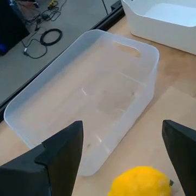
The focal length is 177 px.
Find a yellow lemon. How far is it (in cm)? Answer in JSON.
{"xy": [141, 182], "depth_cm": 18.3}
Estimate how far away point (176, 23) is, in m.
0.280
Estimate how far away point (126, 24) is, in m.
0.408
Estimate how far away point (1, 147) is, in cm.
30.6
